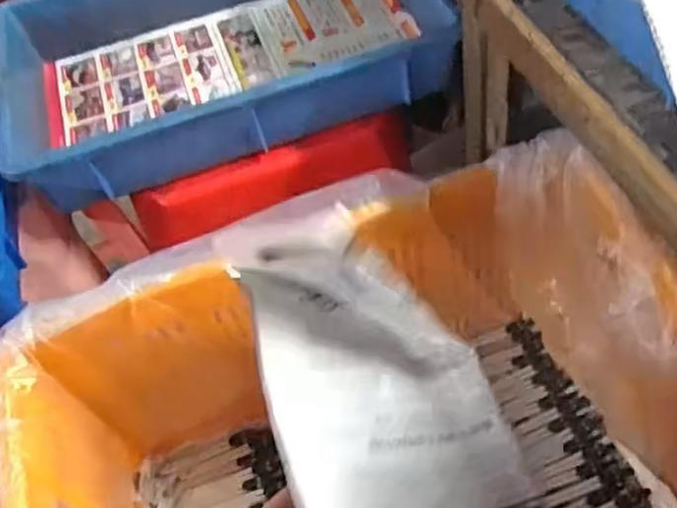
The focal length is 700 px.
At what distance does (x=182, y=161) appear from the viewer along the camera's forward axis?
0.66 m

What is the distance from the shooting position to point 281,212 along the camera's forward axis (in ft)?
1.86

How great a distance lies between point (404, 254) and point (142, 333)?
0.727 ft

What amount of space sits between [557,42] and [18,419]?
450 mm

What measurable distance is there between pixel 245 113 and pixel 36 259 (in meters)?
0.25

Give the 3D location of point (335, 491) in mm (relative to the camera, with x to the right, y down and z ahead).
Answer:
(-1, 122, 354)

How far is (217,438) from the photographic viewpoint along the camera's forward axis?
0.71 meters

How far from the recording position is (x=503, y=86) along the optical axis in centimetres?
58.8

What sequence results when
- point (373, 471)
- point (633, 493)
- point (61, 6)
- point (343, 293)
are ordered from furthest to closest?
point (61, 6) > point (633, 493) > point (343, 293) > point (373, 471)

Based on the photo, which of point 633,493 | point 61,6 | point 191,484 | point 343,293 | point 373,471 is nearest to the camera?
point 373,471

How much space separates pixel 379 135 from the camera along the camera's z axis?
745 millimetres

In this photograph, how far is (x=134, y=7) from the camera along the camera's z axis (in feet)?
2.75

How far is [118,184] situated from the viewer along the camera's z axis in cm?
65.8

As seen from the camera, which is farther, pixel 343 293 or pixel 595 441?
pixel 595 441

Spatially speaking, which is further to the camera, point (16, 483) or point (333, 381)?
point (16, 483)

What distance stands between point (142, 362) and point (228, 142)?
0.720 feet

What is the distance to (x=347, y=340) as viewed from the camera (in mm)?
442

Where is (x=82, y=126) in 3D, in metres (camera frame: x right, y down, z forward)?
(-0.258, -0.128, 0.749)

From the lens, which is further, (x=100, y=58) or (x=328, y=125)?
(x=100, y=58)

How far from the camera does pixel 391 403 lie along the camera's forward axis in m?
0.42

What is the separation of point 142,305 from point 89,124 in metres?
0.29

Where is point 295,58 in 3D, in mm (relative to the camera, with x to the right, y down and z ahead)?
(-45, -212, 783)

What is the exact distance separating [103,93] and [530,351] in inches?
20.85
